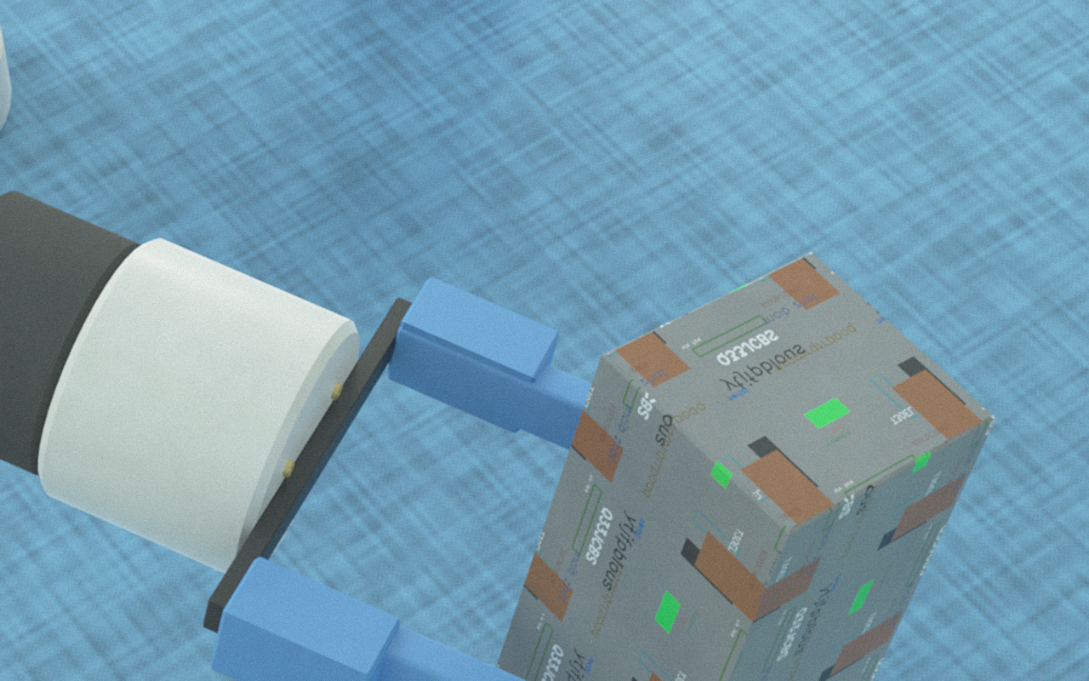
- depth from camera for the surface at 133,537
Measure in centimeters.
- 110.8cm.
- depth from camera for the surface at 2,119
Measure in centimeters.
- 122.4cm.
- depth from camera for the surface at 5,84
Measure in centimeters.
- 122.2cm.
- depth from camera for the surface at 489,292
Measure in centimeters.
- 117.9cm.
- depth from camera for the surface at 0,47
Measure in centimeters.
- 121.4cm.
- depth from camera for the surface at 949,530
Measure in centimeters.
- 111.2cm.
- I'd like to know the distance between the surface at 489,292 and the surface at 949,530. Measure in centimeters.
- 19.3cm.
